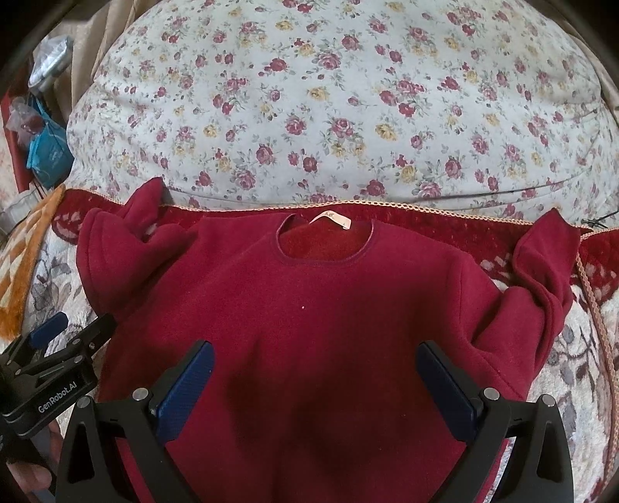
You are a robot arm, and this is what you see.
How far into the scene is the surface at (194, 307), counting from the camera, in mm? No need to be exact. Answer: approx. 185 millimetres
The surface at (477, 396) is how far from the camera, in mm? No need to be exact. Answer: approx. 62 millimetres
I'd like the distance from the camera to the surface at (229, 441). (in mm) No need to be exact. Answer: approx. 113 millimetres
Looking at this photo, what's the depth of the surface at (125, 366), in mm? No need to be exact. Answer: approx. 149 millimetres
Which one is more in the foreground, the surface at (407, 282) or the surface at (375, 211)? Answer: the surface at (407, 282)
